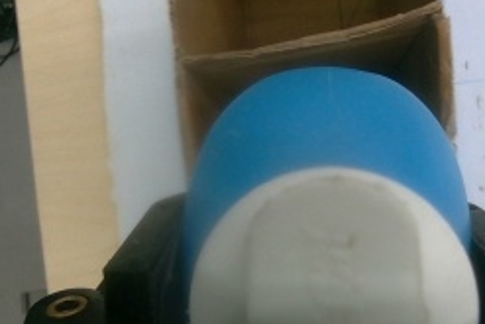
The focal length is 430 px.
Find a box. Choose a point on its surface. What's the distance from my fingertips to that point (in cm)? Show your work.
Where the fingertips would meet: at (305, 223), depth ≈ 11.4 cm
Box: at (273, 14), depth ≈ 31.8 cm
Ahead = object depth - fingertip depth = 31.8 - 11.4 = 20.4 cm
Right of the fingertips ≈ -0.6 cm
Down from the fingertips ≈ -14.2 cm
Distance = √(ahead² + right² + down²) = √(20.4² + (-0.6)² + (-14.2)²) = 24.9 cm
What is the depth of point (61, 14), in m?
0.373
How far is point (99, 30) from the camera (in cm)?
36.6
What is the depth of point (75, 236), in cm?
38.2
